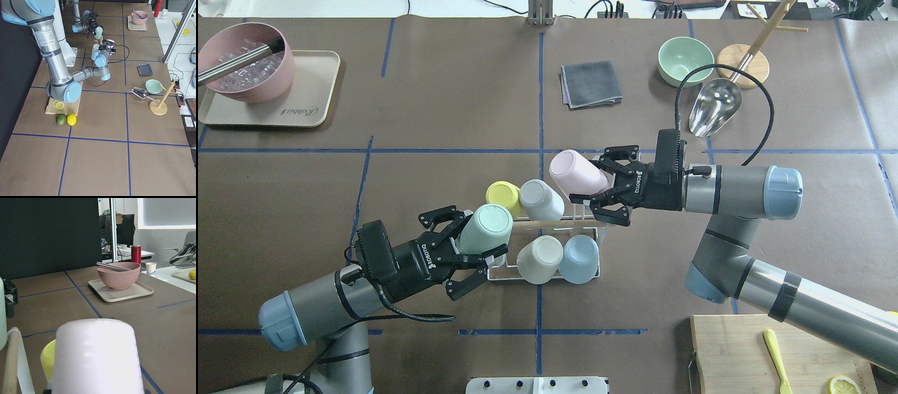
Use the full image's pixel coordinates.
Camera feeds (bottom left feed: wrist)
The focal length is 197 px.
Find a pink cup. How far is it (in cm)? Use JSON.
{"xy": [97, 355], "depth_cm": 11.0}
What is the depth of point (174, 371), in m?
0.412
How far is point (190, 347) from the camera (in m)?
0.478
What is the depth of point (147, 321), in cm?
62.0
